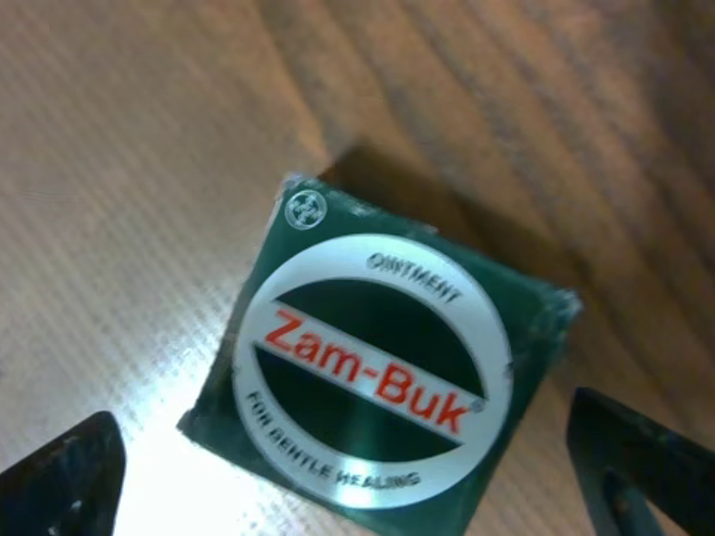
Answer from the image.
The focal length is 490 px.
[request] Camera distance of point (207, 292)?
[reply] 127 millimetres
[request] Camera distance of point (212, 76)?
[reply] 123 millimetres
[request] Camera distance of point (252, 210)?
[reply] 125 millimetres
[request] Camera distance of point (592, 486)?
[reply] 84 millimetres
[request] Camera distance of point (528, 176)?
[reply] 117 millimetres
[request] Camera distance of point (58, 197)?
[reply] 130 millimetres
